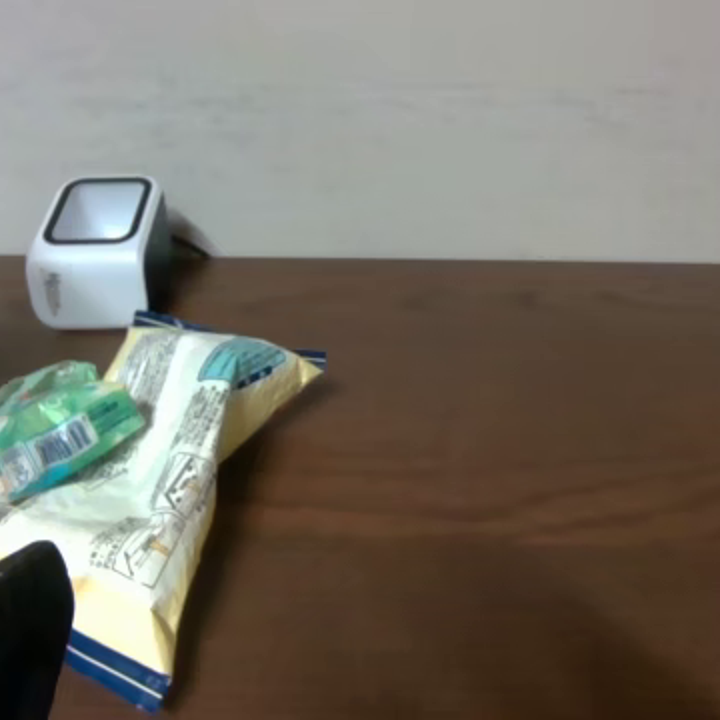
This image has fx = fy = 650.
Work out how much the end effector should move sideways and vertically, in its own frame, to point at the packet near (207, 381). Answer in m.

It's 0.092 meters left and 0.075 meters down in the gripper's frame.

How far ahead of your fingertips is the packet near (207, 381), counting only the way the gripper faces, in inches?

Around 8.7 inches to go.

